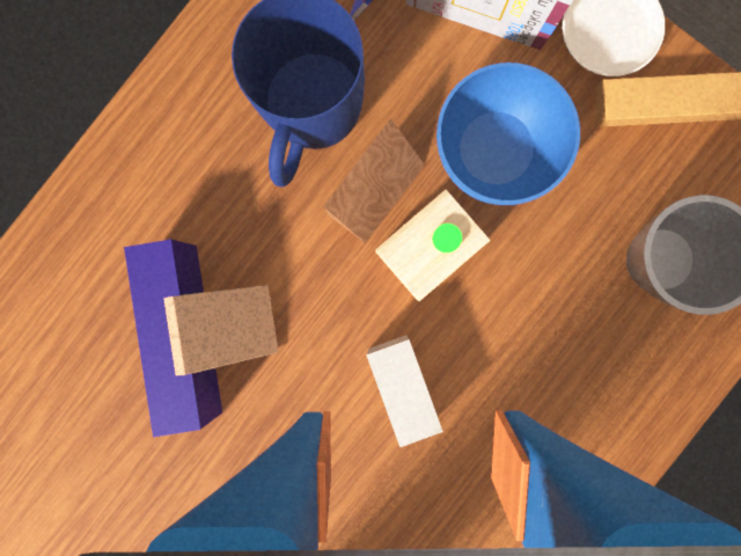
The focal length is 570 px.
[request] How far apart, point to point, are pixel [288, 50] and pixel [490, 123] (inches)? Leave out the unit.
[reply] 6.3
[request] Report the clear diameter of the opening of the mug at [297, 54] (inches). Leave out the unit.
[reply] 3.1
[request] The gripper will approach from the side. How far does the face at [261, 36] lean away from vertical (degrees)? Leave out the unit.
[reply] 1
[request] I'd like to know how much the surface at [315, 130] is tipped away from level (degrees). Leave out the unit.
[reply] 89
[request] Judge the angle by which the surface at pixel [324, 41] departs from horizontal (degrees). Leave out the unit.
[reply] 86
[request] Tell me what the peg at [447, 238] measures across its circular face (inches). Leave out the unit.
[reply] 0.8
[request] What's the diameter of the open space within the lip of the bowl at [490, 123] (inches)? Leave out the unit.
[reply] 3.6
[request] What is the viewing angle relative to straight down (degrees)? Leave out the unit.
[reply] 2
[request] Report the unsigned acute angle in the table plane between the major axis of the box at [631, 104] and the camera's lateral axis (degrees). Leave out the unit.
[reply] 3
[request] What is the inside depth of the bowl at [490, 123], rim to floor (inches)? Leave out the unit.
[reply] 1.6
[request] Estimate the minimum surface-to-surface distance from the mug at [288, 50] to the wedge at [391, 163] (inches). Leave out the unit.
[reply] 0.9
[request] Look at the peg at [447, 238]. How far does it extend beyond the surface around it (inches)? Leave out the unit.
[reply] 0.3
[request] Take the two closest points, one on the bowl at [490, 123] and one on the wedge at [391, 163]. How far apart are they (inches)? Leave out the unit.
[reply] 0.7
